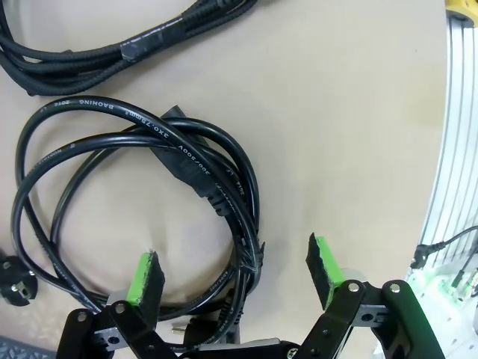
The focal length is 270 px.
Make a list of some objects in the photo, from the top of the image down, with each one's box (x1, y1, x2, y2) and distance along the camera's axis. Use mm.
- coiled black power cable: [0, 0, 258, 96]; 96 mm
- coiled black power cable: [11, 96, 264, 343]; 117 mm
- black power plug: [151, 105, 231, 216]; 124 mm
- black power plug: [410, 242, 449, 269]; 342 mm
- black power plug: [183, 317, 217, 346]; 163 mm

